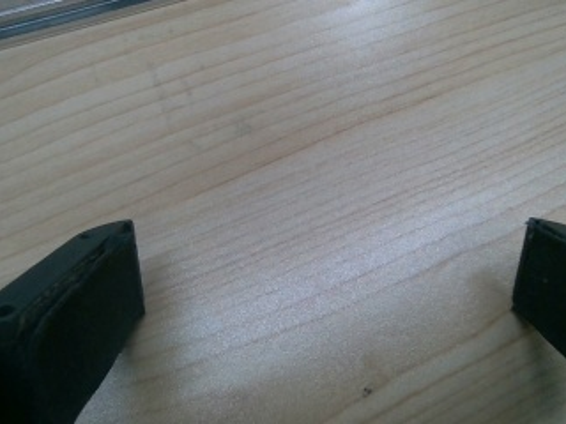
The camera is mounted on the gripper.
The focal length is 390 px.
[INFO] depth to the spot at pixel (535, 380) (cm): 8.8
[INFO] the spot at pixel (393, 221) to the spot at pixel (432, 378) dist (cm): 4.1
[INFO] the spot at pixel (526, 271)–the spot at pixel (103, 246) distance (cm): 8.6
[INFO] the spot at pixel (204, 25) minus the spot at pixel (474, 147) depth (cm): 2.6
